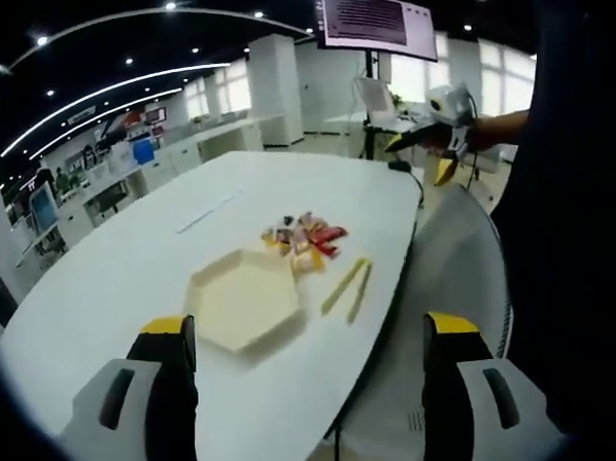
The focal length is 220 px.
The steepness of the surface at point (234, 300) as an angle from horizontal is 1 degree.
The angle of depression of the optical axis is 35 degrees.
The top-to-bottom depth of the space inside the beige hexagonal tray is 2.5 centimeters.
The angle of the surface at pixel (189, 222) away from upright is 90 degrees.
